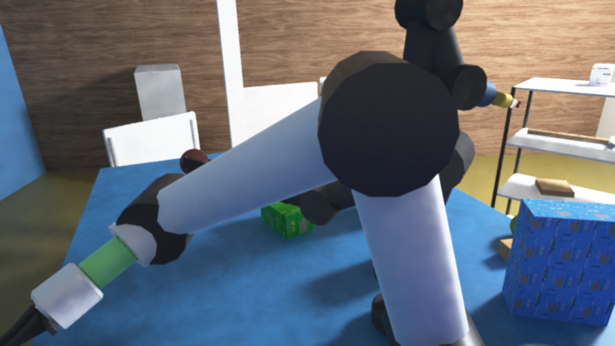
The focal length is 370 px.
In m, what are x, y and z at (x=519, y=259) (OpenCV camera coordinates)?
(0.363, 0.148, 0.641)

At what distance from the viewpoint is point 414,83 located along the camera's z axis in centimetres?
25.5

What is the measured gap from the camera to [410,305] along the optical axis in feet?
1.152

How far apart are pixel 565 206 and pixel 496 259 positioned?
0.792 feet

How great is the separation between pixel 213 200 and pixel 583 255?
58.0 cm

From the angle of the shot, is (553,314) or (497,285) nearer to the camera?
(553,314)

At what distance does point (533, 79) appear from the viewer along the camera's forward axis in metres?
1.701

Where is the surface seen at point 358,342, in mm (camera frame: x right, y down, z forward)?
(84, 279, 617)

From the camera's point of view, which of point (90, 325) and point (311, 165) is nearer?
point (311, 165)

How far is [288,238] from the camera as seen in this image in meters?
0.912

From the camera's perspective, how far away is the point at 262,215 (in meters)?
0.992

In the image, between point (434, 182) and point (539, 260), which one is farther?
point (539, 260)

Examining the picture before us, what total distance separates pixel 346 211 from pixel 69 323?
2.308ft

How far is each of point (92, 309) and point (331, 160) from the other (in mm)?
657

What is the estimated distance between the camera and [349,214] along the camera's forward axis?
3.357 ft

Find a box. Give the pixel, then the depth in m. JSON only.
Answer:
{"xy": [285, 220], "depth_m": 0.892}

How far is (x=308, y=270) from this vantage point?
797 millimetres

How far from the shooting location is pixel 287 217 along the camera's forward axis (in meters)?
0.891
